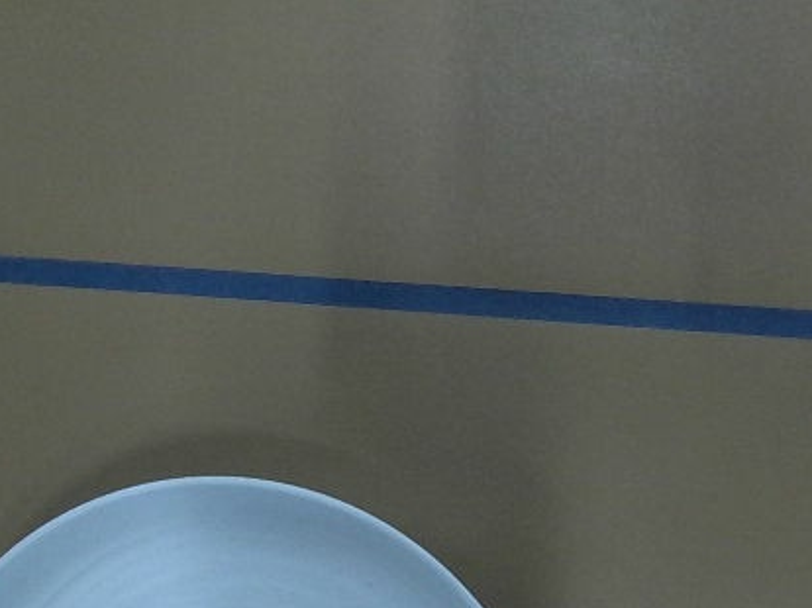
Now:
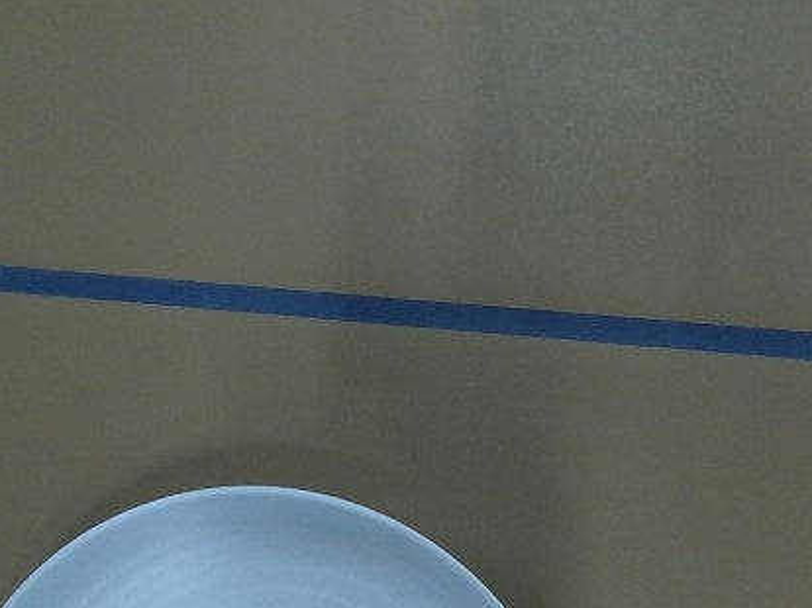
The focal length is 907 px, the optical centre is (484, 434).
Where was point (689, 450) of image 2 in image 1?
[664, 432]
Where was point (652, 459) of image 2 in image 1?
[626, 443]
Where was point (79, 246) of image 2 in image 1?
[32, 230]
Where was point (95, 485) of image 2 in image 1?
[54, 477]
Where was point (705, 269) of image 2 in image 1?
[679, 245]
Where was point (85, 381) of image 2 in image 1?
[41, 370]
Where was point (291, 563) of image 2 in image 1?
[256, 555]
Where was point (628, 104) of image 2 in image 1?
[598, 75]
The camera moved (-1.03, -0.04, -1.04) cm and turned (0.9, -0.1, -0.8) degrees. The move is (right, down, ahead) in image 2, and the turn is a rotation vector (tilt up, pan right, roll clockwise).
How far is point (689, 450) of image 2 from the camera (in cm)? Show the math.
Match in image 1: (664, 432)
Lens distortion: small
With the camera's turn undone = (664, 432) rotated by (-0.9, 0.1, 0.8) degrees = (666, 449)
Shift in x = 666 - 689 = -23 px
Pixels from centre = 666 - 484 = 182 px
Depth = (focal length * move right - pixels from centre * move ahead) / shift = (907 * (-1.03) - 182 * (-1.04)) / (-23) = (-934.21 - (-189.28)) / (-23) = -744.93 / (-23) = 32.4 cm
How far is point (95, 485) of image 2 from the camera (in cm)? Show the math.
Match in image 1: (54, 477)
Lens distortion: small
With the camera's turn undone = (54, 477) rotated by (-0.9, 0.1, 0.8) degrees = (55, 485)
Shift in x = 55 - 95 = -40 px
Pixels from centre = 55 - 484 = -429 px
Depth = (focal length * move right - pixels from centre * move ahead) / shift = (907 * (-1.03) - (-429) * (-1.04)) / (-40) = (-934.21 - 446.16) / (-40) = -1380.37 / (-40) = 34.5 cm
